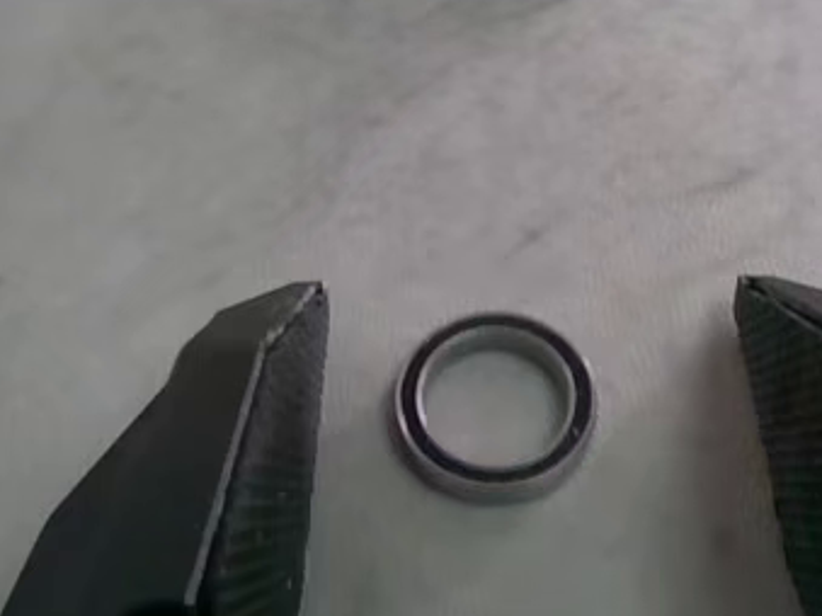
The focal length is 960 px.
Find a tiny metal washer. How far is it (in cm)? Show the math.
Position in the image: (520, 335)
Edges: (396, 407), (595, 407)
Size in pixels = 595 - 396 = 199 px
Real size: about 2.1 cm
Distance from the camera = focal length * real size / size in pixels = 960 * 2.1 / 199 = 10.1 cm
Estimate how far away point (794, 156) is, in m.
0.12
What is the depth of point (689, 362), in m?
0.11
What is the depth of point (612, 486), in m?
0.10
